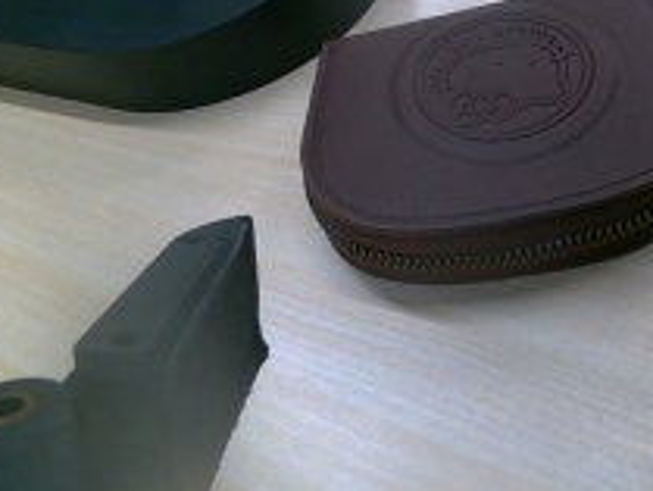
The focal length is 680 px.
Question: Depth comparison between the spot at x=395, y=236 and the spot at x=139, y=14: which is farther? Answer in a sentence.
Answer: Between the spot at x=395, y=236 and the spot at x=139, y=14, the object deeper in the scene is the spot at x=139, y=14.

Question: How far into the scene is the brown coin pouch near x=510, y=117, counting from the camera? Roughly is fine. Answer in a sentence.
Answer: The estimated depth of the brown coin pouch near x=510, y=117 from the camera is 7 in.

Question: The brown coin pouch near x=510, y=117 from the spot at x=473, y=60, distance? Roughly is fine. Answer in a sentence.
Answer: The Euclidean distance from the brown coin pouch near x=510, y=117 to the spot at x=473, y=60 measures 1 in.

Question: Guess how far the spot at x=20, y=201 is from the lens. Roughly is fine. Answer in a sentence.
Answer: The distance between the lens and the spot at x=20, y=201 is 10 in.

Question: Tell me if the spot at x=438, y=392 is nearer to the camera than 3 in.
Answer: no

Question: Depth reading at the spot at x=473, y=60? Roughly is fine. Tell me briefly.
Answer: The camera depth at the spot at x=473, y=60 is 7 in.

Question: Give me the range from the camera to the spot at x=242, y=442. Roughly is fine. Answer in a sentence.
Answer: The camera is separated from the spot at x=242, y=442 by 7 in.

